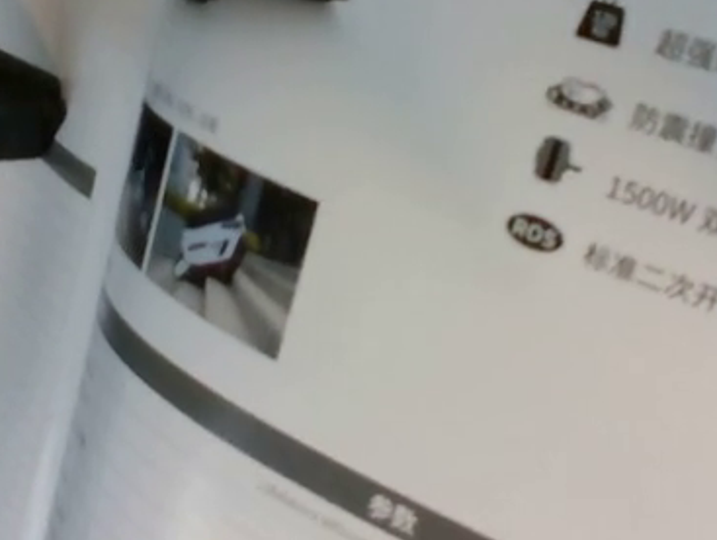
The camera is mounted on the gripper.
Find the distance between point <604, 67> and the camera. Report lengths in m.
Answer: I'd say 0.195 m.
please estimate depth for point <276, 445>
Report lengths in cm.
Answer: Approximately 23.8 cm.
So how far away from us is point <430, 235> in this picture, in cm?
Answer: 21.4 cm, roughly.
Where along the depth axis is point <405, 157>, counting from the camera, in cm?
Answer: Roughly 21.7 cm.
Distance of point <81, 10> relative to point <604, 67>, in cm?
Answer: Around 13.9 cm.
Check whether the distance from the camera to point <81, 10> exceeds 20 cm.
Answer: yes
